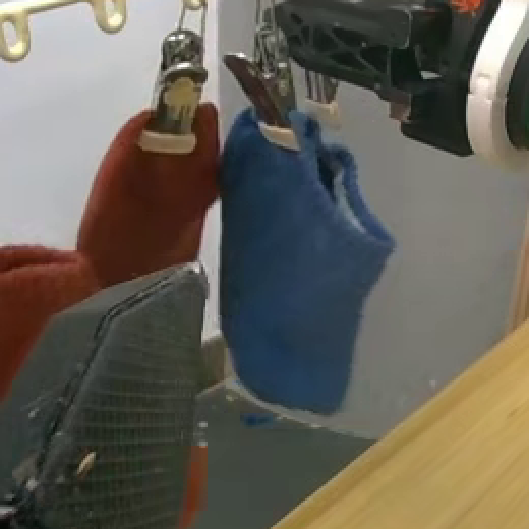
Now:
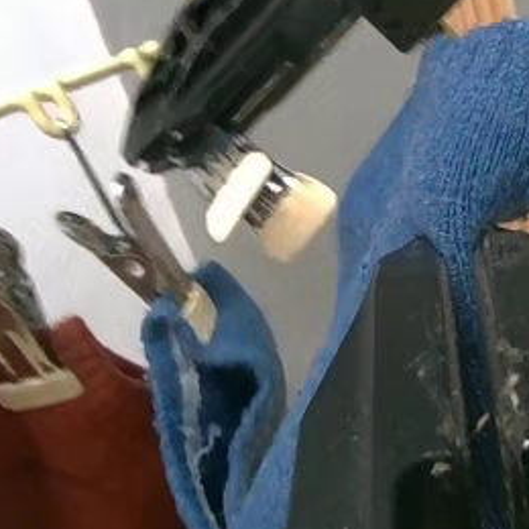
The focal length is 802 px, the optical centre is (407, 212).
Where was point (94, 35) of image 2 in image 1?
out of view
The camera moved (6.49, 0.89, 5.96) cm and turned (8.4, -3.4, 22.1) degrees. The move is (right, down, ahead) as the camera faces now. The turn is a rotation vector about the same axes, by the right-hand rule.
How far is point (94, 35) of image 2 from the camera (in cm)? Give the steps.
Match in image 1: out of view, so can't triangulate
Depth by eye ~ 96.5 cm
